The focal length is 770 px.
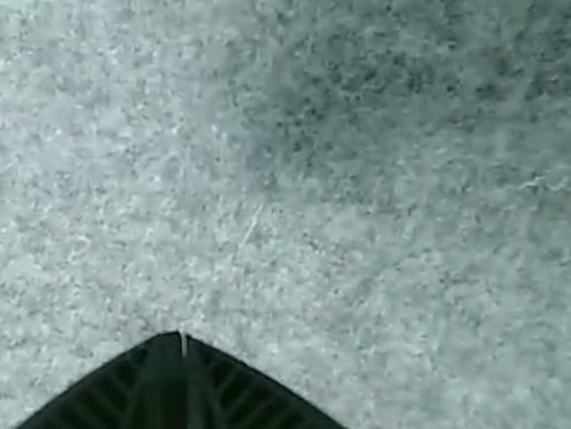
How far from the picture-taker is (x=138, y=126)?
6.22 inches

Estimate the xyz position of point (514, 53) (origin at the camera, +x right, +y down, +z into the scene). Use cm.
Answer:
(4.6, -3.2, 15.9)

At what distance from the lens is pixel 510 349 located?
18.2 centimetres

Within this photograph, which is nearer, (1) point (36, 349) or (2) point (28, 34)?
(2) point (28, 34)

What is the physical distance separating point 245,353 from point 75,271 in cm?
4.4

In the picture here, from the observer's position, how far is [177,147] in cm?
16.0

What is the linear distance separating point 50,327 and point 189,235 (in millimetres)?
40

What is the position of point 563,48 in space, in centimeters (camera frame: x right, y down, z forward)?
(5.5, -3.3, 15.9)

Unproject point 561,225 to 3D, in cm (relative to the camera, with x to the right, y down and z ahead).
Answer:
(6.0, 0.2, 17.3)

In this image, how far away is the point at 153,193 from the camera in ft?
0.54

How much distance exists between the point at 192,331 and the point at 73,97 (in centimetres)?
5.9

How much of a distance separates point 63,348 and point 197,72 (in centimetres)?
7.2

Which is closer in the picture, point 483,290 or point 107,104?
point 107,104

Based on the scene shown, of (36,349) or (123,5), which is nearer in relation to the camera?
(123,5)

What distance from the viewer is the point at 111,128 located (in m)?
0.16

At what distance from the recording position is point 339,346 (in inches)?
7.10

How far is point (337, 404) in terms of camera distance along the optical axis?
0.611 feet

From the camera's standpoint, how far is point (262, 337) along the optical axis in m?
0.18

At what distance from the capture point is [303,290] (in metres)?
0.17

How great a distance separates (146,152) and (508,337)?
93mm

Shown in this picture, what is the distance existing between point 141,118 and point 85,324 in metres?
0.05
